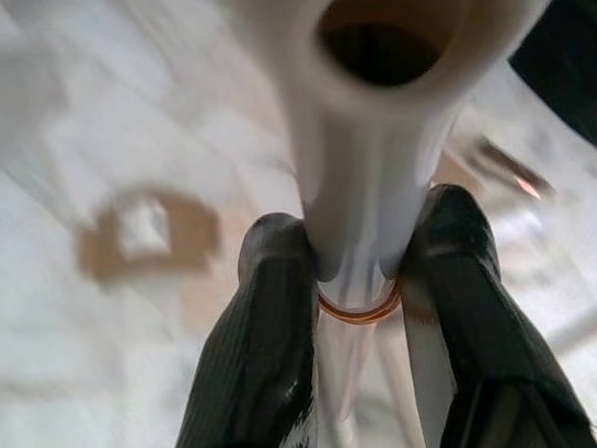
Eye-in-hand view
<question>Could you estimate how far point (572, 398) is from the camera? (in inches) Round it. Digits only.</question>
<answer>2</answer>
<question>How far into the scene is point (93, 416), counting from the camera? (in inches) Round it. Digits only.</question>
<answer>28</answer>
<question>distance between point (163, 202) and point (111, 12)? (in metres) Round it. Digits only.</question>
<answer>0.49</answer>
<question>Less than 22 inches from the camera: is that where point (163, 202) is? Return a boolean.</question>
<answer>False</answer>
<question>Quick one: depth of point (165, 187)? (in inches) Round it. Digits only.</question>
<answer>34</answer>
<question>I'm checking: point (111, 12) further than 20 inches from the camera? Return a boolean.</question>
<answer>True</answer>
